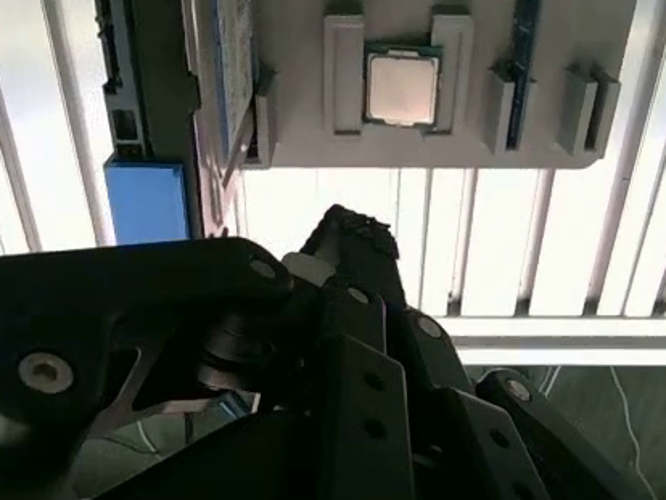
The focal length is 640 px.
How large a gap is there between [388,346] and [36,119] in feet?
0.881

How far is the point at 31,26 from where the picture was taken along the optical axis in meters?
0.300

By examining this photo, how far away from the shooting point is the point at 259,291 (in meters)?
0.105

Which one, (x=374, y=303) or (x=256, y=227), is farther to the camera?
(x=256, y=227)

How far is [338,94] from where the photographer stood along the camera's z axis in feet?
0.987

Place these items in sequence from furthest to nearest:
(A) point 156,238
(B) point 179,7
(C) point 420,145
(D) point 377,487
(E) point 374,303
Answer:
(C) point 420,145 > (A) point 156,238 > (B) point 179,7 > (E) point 374,303 > (D) point 377,487

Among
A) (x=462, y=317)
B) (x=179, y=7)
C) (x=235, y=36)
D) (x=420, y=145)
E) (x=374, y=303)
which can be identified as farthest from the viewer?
(x=462, y=317)

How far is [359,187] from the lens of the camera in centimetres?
34.1

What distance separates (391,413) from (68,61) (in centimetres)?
28.4

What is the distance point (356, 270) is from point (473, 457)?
60 millimetres

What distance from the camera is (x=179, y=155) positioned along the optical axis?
0.166m

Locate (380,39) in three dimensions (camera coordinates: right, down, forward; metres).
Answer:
(0.021, -0.095, 0.295)

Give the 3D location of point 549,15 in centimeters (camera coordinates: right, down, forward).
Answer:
(9.6, -10.4, 29.1)

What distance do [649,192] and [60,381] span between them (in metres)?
0.340

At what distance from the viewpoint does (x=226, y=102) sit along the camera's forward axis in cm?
20.2

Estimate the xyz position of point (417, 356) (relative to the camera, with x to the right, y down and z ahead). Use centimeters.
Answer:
(1.5, 2.0, 11.7)

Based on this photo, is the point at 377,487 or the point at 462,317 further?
the point at 462,317

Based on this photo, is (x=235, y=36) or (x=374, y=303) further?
(x=235, y=36)

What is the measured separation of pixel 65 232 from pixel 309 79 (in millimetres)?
163

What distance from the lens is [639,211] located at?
348 mm

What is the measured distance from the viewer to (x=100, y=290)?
0.087 metres

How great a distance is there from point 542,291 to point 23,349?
340 millimetres

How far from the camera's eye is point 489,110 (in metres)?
0.303
